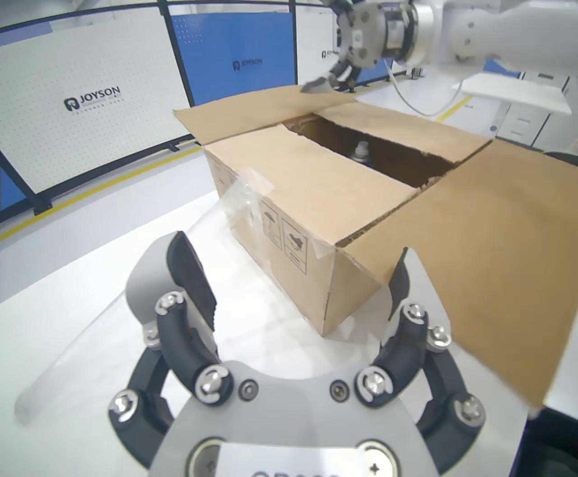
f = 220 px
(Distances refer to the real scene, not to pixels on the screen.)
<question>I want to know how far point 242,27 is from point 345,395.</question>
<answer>287.3 cm.</answer>
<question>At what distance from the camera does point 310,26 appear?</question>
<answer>243.1 cm.</answer>
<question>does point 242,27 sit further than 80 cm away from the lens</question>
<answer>Yes.</answer>
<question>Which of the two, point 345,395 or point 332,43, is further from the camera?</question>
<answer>Point 332,43.</answer>
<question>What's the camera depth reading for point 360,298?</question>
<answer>26.4 cm.</answer>
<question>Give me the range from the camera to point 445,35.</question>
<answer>24.4 cm.</answer>
